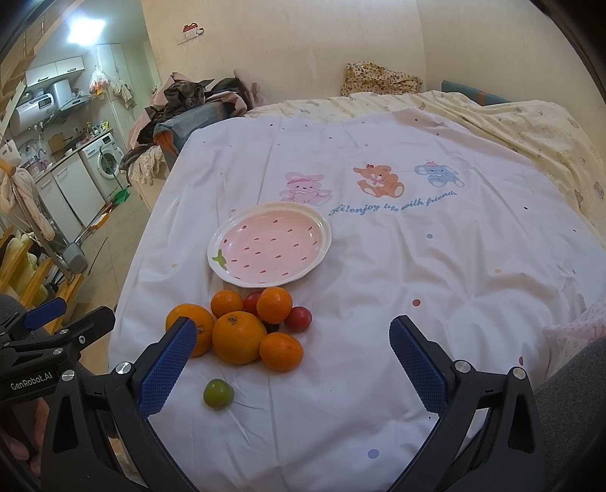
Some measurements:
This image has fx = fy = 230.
Where in the image do you see a small green fruit, and how far from the camera (in centimeters)?

218,394, 18.8 centimetres

what depth is the white sheet located at 417,265 at
In centimeters, please. Digits only.

29.6

Between the spot at pixel 289,355 and the spot at pixel 158,176, what's closest to the camera?

spot at pixel 289,355

